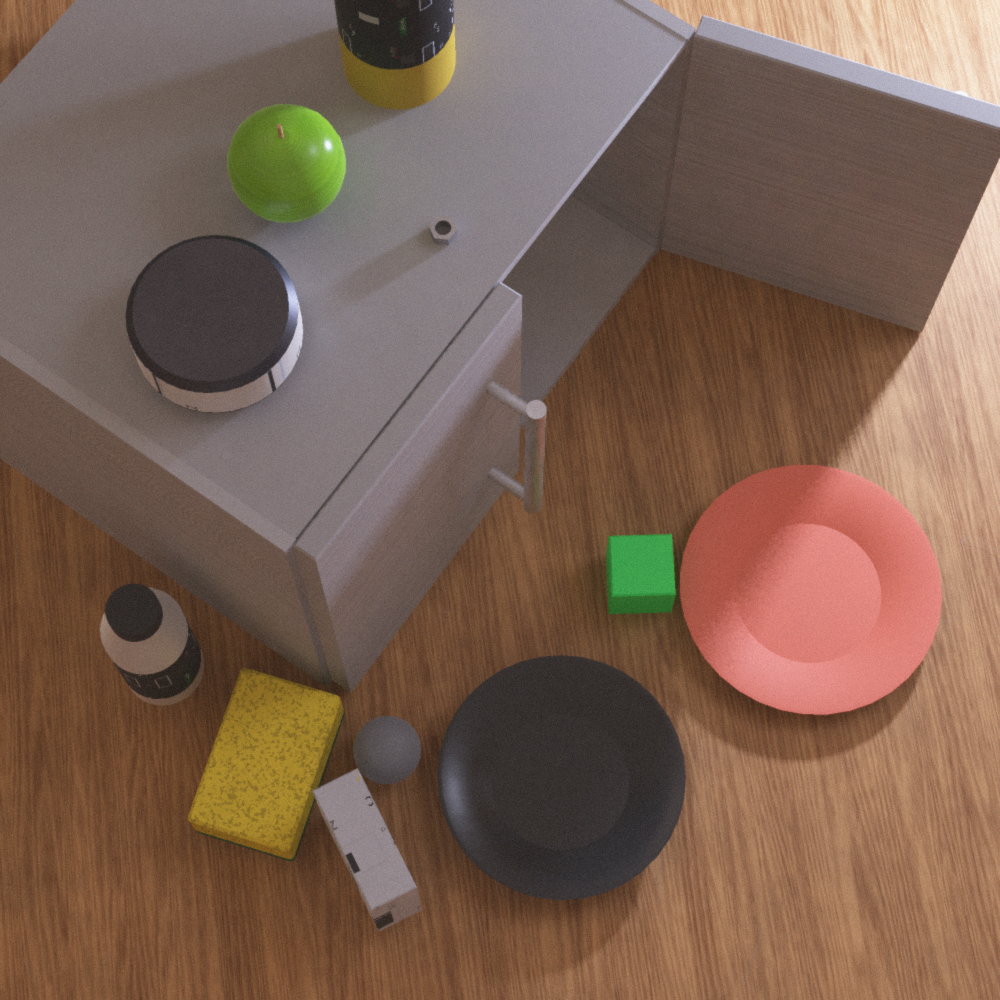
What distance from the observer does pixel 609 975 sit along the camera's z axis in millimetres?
1229

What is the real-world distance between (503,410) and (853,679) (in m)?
0.272

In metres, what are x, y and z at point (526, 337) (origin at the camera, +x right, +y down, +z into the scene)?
(0.017, -0.103, 1.356)

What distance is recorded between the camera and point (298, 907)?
48.92 inches

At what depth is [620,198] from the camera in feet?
4.423

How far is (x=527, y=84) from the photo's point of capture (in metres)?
1.133

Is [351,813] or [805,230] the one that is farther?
[805,230]

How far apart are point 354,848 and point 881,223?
0.473 meters

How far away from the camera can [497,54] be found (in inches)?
44.85

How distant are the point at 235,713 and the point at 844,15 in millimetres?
627

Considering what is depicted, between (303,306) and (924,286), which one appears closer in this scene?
(303,306)

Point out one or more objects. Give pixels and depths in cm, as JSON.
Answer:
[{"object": "nut", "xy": [443, 223], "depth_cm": 110.1}, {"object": "plate", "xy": [810, 589], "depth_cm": 130.3}]

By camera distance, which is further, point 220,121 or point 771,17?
point 771,17

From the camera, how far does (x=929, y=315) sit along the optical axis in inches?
52.68

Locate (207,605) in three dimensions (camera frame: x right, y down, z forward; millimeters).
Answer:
(-178, 64, 1305)

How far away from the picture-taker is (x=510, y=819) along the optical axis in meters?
1.256

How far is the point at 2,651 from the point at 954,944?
0.590 metres

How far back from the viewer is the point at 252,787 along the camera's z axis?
123.1 cm
